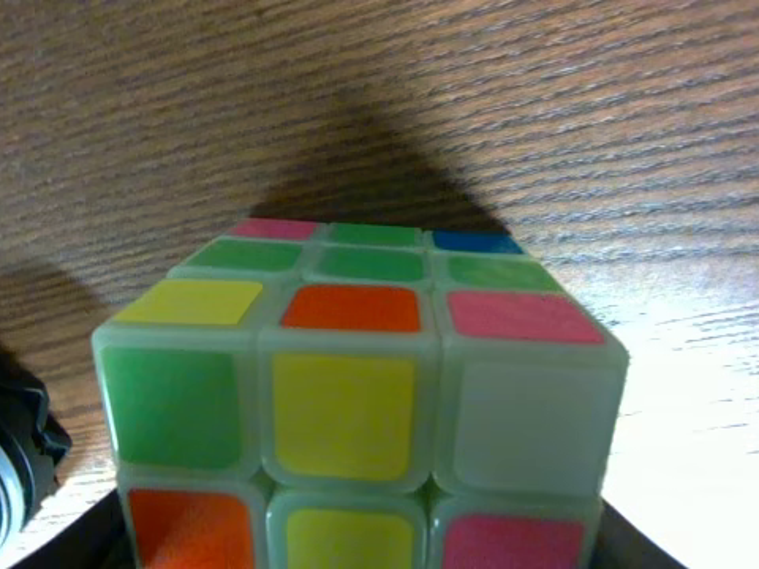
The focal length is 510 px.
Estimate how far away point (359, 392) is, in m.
0.056
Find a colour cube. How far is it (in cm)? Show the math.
Pixel: (361, 373)
Edge pixels: (103, 393), (620, 393)
Span in pixels = 620 - 103 = 517 px
Actual span: about 5.7 cm
Depth = focal length * actual span / span in pixels = 510 * 5.7 / 517 = 5.6 cm
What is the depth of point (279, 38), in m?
0.097
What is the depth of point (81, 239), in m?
0.115
